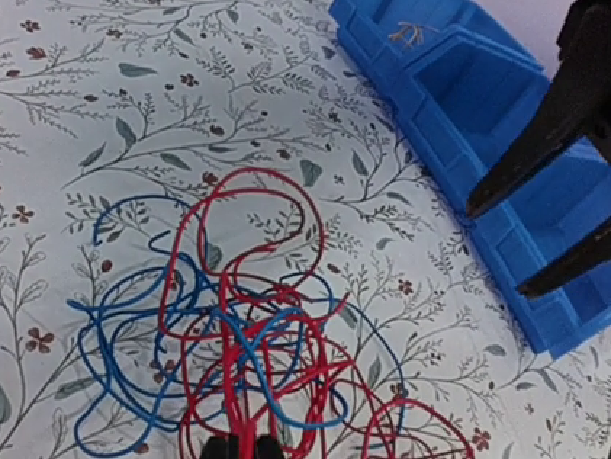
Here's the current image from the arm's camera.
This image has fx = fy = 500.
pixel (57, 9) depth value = 14.2 in
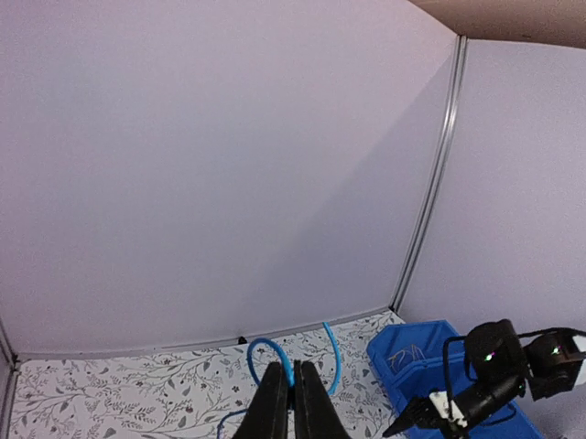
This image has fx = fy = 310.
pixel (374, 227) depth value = 34.0 in
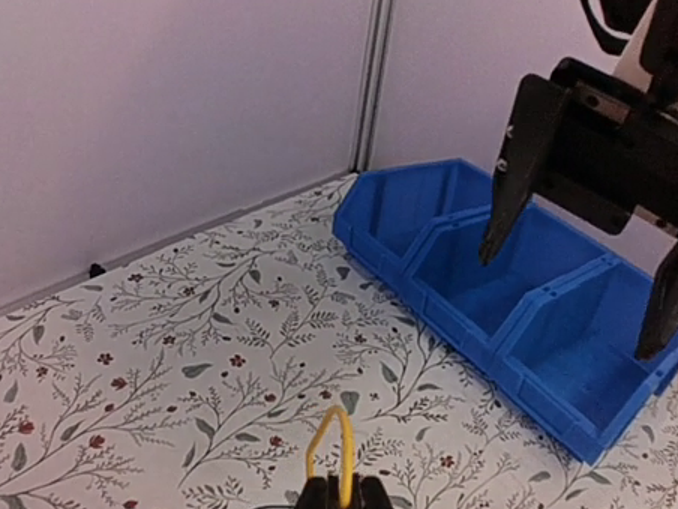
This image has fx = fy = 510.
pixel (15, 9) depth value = 16.2 in
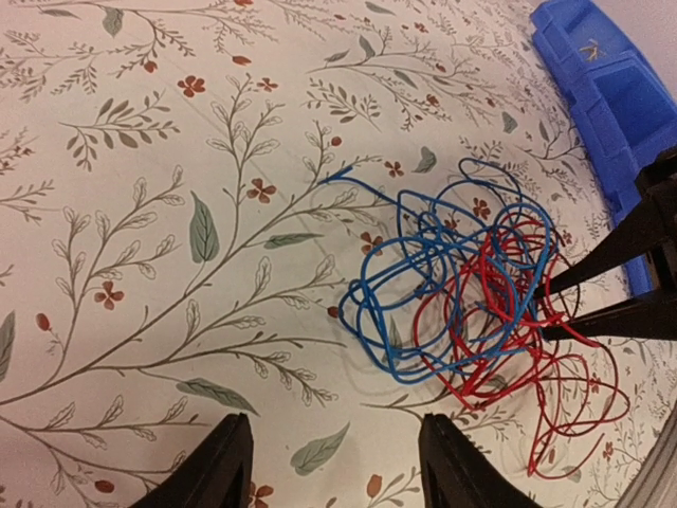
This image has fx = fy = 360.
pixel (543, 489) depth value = 6.6 in
